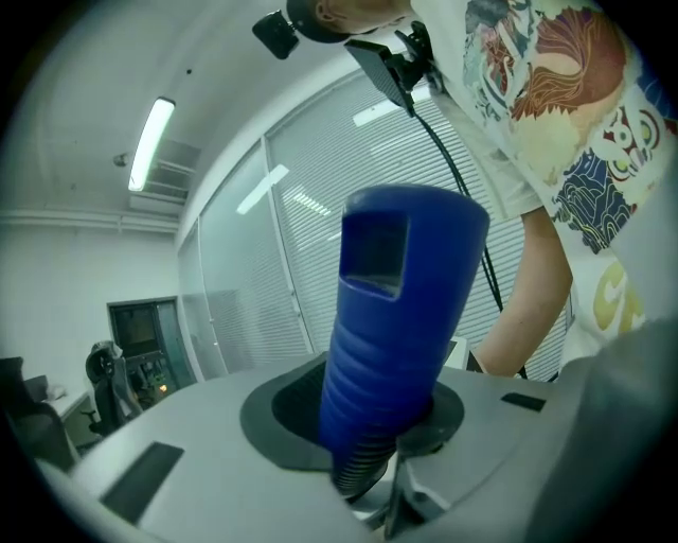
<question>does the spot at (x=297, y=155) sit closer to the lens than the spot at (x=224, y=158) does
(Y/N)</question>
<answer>Y</answer>
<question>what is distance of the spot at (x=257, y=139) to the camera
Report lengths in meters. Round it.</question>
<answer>1.05</answer>
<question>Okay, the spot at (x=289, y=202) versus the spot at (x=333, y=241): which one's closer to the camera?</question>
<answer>spot at (x=333, y=241)</answer>
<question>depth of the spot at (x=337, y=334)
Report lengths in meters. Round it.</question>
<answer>0.07</answer>
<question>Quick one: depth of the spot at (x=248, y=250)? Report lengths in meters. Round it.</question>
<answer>1.09</answer>
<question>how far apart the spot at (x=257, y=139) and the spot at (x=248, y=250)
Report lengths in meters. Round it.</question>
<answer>0.99</answer>
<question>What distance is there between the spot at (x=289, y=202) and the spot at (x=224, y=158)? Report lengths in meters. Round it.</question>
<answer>1.42</answer>
